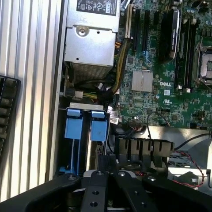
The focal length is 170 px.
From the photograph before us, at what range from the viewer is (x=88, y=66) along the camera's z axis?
0.234m

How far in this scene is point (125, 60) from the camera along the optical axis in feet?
0.972

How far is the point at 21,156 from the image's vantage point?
373mm

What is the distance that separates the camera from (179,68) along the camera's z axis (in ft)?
1.256

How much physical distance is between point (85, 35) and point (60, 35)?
31 mm

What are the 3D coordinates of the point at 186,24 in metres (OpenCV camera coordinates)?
(0.169, -0.172, 0.379)

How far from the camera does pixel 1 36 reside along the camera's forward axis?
1.188ft

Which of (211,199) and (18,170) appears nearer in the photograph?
(211,199)

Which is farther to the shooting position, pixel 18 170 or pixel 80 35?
pixel 18 170

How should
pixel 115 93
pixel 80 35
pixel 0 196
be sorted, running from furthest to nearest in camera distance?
pixel 0 196 → pixel 115 93 → pixel 80 35

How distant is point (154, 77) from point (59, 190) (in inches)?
13.42

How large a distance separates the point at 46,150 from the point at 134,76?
25.4 cm

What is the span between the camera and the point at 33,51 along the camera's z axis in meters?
0.372

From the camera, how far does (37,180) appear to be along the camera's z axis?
14.98 inches

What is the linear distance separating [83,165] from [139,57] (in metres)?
0.251

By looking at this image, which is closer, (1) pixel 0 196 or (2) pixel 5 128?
(2) pixel 5 128

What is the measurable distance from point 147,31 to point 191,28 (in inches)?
3.74

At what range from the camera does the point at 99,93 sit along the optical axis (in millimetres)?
304

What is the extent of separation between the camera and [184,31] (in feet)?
1.255

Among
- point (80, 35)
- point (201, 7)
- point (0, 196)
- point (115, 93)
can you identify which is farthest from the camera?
point (201, 7)

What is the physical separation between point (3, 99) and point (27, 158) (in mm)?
141

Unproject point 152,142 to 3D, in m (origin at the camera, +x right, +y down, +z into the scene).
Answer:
(0.082, 0.065, 0.312)

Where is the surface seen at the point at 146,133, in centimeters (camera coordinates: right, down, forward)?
(9.0, 6.1, 39.8)
